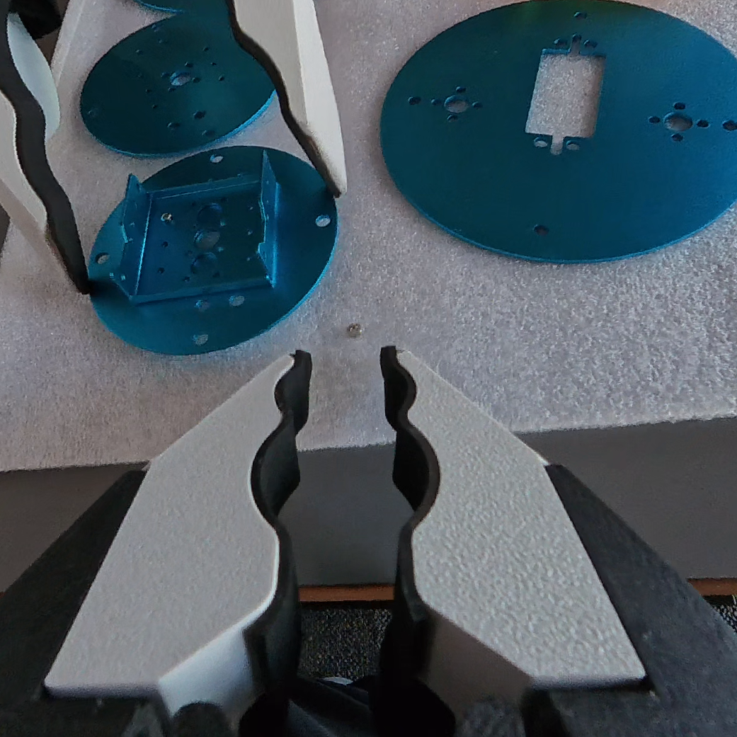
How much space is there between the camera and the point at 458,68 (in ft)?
0.697

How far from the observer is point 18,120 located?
14.9 centimetres

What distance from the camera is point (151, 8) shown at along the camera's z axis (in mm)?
251

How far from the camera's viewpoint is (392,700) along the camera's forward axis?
0.141 meters

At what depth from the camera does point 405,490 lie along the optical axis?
10.9 cm

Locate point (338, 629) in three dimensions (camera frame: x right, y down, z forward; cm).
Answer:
(-4.5, 37.0, 77.6)

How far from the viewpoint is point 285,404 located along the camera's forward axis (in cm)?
11.4

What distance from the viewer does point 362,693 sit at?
0.998ft

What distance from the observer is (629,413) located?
14.8cm

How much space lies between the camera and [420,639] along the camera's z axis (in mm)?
69

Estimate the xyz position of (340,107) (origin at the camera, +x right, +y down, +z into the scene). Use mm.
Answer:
(-11, -93, 213)
